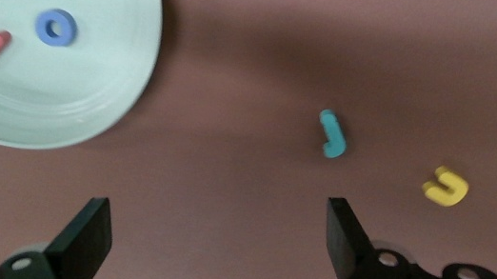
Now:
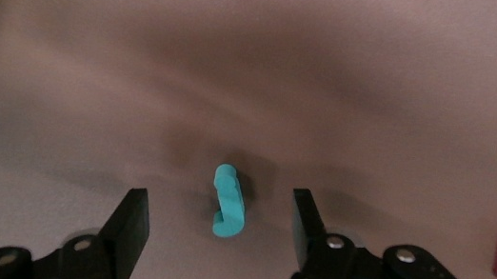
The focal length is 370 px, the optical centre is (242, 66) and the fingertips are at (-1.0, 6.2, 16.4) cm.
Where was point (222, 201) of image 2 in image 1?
[327, 133]
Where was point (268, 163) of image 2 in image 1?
[355, 108]
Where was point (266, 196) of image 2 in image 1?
[358, 129]
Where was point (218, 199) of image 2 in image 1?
[324, 132]
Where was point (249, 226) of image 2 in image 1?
[350, 148]
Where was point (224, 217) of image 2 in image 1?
[330, 144]
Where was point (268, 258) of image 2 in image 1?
[367, 171]
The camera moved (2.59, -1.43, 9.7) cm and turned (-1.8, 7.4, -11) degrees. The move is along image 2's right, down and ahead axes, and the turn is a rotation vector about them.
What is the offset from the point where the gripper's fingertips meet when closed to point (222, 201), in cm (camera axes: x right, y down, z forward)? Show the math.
Match in image 1: (327, 133)
Lens distortion: small
Corrected for the turn = (327, 133) rotated by (1.8, -7.4, 11) degrees = (265, 130)
Disparity in y = 130 - 201 = -71 px
Pixels from centre = 130 - 66 = 64 px
Depth = (focal length * move down - pixels from centre * move ahead) / disparity = (370 * (-1.43) - 64 * 9.7) / (-71) = (-529.1 - 620.8) / (-71) = -1149.9 / (-71) = 16.2 cm
Right of the camera = (x - centre x) * depth / focal length = (222 - 242) * 16.2 / 370 = -0.9 cm
Down from the camera = (y - centre y) * depth / focal length = (201 - 66) * 16.2 / 370 = 5.9 cm
From the fingertips = (right, down, depth) - fingertips = (-0.9, 5.9, 16.2) - (-1.0, 6.2, 16.4) = (0.1, -0.3, -0.2) cm
If I closed now, would that point be between the fingertips? yes
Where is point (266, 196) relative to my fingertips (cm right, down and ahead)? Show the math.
Match in image 1: (358, 129)
Lens distortion: small
Corrected for the turn = (358, 129) rotated by (1.8, -7.4, 11) degrees = (295, 131)
Disparity in y = 131 - 196 = -65 px
Pixels from centre = 131 - 66 = 65 px
Depth = (focal length * move down - pixels from centre * move ahead) / disparity = (370 * (-1.43) - 65 * 9.7) / (-65) = (-529.1 - 630.5) / (-65) = -1159.6 / (-65) = 17.8 cm
Right of the camera = (x - centre x) * depth / focal length = (266 - 242) * 17.8 / 370 = 1.2 cm
Down from the camera = (y - centre y) * depth / focal length = (196 - 66) * 17.8 / 370 = 6.3 cm
From the fingertips = (right, down, depth) - fingertips = (1.2, 6.3, 17.8) - (-1.0, 6.2, 16.4) = (2.2, 0.1, 1.4) cm
If I closed now, would that point be between the fingertips? maybe
